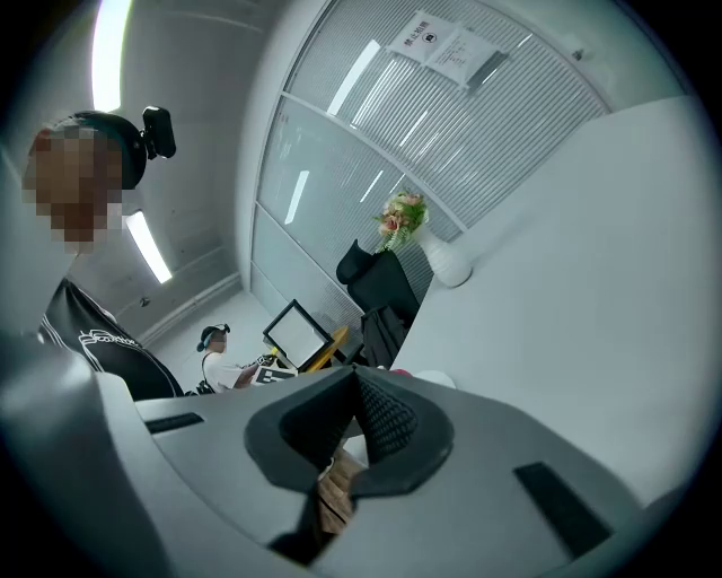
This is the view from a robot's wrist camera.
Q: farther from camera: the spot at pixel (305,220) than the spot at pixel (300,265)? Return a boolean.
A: false
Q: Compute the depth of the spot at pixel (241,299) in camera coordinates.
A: approximately 3.3 m
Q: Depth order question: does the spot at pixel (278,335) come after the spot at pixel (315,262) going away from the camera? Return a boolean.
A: false
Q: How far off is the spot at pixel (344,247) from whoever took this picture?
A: approximately 1.4 m
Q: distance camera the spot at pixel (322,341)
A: approximately 1.3 m
